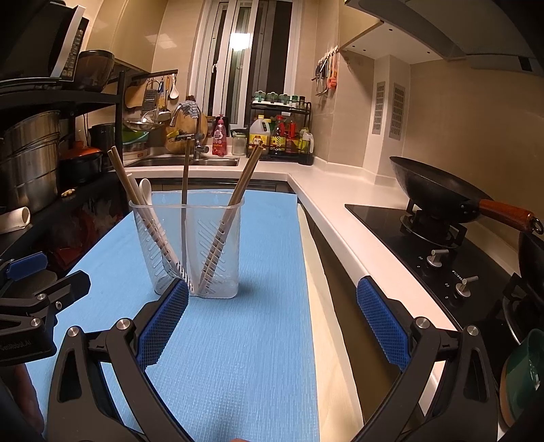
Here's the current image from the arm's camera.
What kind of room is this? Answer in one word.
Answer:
Kitchen
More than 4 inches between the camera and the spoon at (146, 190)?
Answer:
Yes
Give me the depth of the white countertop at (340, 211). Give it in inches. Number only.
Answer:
21.5
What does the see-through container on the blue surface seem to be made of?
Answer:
Clear plastic
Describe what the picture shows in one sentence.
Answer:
Black gripper fingers with blue pads reach toward a blue table holding a clear container of long utensils, with a pale countertop, a black stove with a wok, and shelves of cookware around it.
